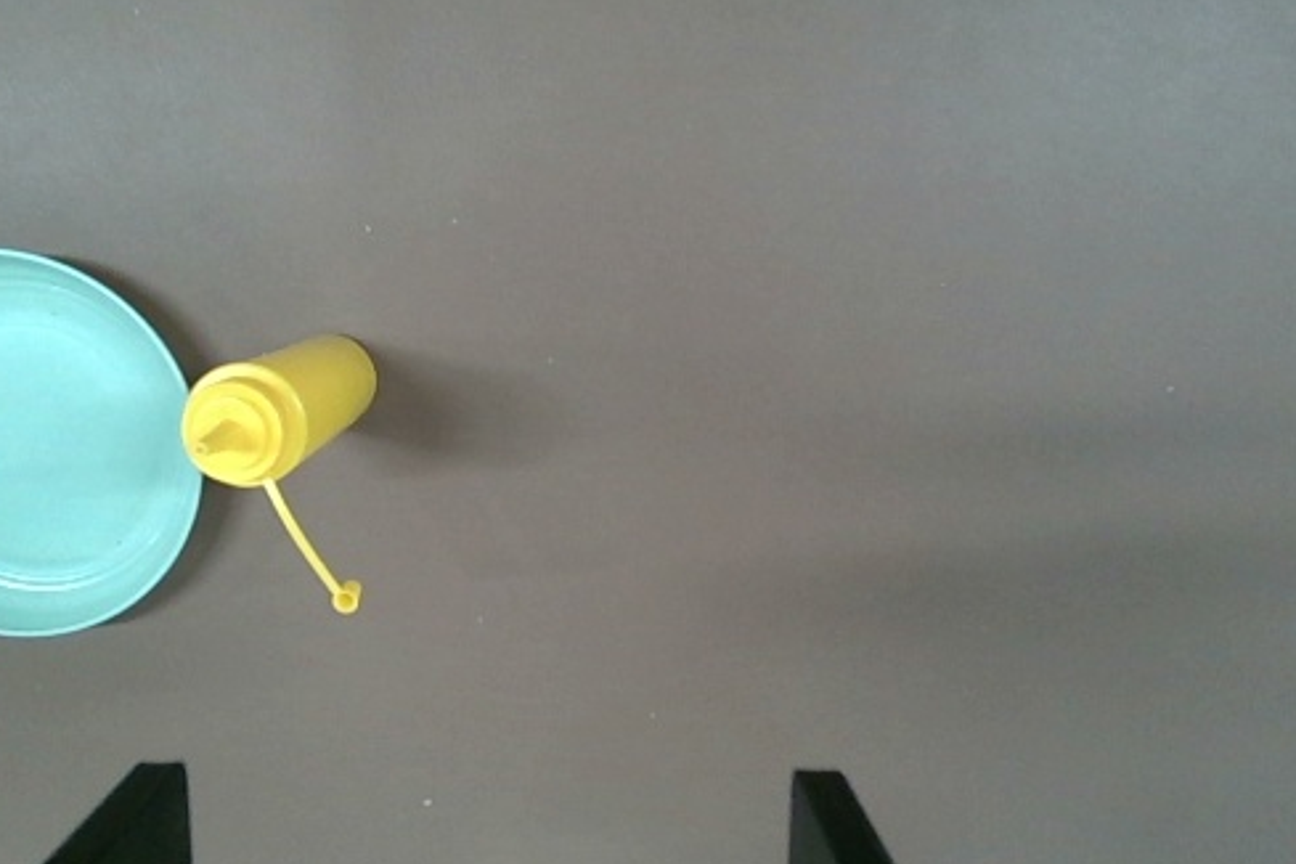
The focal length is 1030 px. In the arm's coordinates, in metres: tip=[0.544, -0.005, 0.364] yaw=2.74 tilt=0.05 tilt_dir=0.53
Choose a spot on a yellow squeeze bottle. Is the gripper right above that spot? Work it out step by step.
Yellow squeeze bottle: at (269, 412)
Going straight down, the gripper lands at: (558, 424)
Error right in the image: about -0.101 m
Error up in the image: about 0.030 m
Image right, in the arm's axes = (cos(yaw), sin(yaw)) = (cos(2.74), sin(2.74)) = (-0.920, 0.391)
Image up, in the arm's axes = (-sin(yaw), cos(yaw)) = (-0.391, -0.920)
Move = error right * image right + error up * image up = -0.101 * (-0.920, 0.391) + 0.030 * (-0.391, -0.920) = (0.081, -0.067) m
New position = tip + move = (0.544, -0.005) + (0.081, -0.067) = (0.625, -0.072) m
Distance to move = sqrt(0.081^2 + (-0.067)^2) = 0.105 m
Lined up (within 0.02 m)? 0.105 >= 0.02, so no
